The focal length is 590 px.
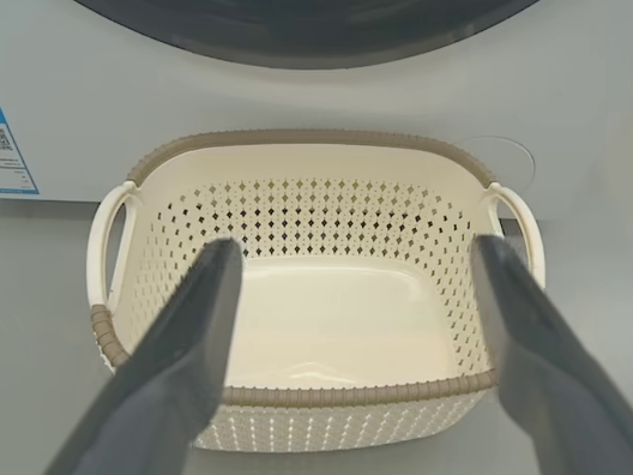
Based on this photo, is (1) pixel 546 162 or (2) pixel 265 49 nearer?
(2) pixel 265 49

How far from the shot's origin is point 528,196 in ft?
1.72

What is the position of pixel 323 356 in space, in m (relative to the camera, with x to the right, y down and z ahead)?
(0.006, 0.092, 0.464)

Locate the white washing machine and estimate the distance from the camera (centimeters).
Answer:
(58, 80), 41.5 centimeters

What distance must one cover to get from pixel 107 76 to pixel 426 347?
0.31 metres

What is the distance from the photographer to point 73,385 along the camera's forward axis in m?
0.42

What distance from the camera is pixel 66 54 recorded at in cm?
39.8

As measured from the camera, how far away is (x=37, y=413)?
40.4cm

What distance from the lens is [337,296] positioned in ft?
1.63

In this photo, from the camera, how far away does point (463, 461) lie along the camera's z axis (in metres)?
0.45

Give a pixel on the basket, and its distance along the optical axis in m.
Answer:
(309, 142), 0.442 m

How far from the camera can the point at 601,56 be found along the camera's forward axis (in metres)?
0.40

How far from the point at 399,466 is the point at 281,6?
327 millimetres

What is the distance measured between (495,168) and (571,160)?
0.06 meters

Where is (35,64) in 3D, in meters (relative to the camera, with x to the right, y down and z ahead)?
(-0.193, -0.120, 0.403)

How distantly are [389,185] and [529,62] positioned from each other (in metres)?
0.14

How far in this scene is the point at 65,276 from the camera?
471 millimetres
